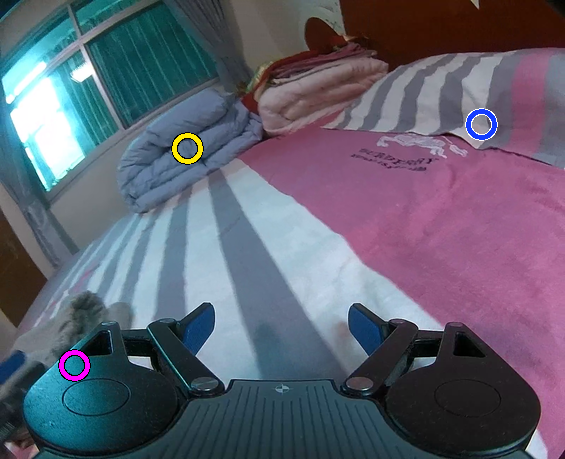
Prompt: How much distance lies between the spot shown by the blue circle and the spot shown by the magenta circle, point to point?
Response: Best guess: 45.3cm.

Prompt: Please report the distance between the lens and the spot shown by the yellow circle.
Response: That's 79.0cm.

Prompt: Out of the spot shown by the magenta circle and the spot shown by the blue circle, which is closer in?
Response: Going with the spot shown by the magenta circle.

